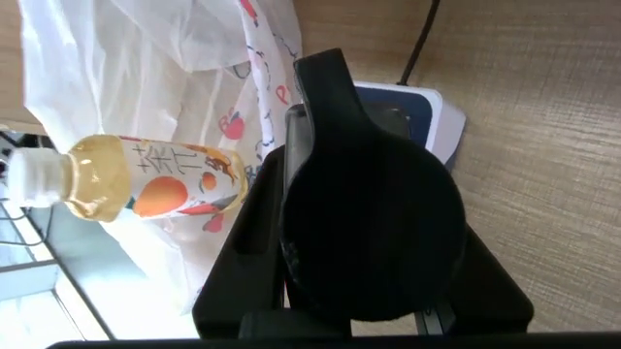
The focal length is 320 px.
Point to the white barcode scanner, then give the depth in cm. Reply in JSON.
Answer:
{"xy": [417, 111], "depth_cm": 17.2}

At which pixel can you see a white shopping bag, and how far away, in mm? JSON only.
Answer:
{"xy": [115, 67], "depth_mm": 333}

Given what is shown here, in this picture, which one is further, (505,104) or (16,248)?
(16,248)

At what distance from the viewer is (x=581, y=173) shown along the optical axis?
173 mm

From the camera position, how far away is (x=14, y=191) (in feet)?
0.65

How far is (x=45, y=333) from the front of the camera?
197.8 cm

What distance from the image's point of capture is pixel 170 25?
0.33m

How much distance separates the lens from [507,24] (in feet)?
0.66

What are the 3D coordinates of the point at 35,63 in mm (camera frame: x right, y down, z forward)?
(-231, -92, 266)

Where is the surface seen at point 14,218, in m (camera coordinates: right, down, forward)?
(-2.484, 0.392, 2.658)

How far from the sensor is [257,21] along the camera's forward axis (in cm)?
24.6

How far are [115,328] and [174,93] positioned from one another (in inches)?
74.21

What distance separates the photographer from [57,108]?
27.6 centimetres

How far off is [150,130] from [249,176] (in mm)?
154

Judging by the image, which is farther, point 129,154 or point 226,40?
point 226,40

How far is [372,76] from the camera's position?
0.25 m

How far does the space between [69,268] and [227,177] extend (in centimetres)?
251.9

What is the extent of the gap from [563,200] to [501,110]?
63 mm

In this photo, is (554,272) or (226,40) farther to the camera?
(226,40)
